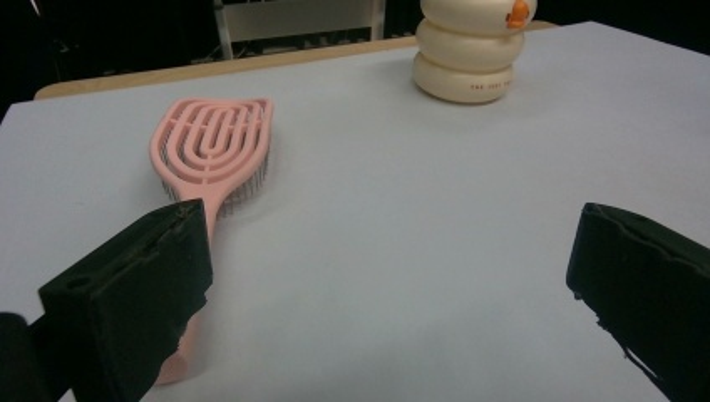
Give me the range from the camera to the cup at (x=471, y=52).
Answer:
Approximately 321 mm
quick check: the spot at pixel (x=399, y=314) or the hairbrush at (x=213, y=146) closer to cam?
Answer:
The spot at pixel (x=399, y=314)
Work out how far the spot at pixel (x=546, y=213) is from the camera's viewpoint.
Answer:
Approximately 241 mm
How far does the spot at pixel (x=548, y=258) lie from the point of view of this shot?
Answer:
Approximately 211 mm
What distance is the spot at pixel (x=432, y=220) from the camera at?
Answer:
Approximately 233 mm
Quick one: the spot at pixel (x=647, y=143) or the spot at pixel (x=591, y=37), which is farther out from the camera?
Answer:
The spot at pixel (x=591, y=37)
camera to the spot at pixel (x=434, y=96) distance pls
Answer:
Approximately 371 mm
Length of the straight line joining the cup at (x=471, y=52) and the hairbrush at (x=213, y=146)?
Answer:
Approximately 233 mm
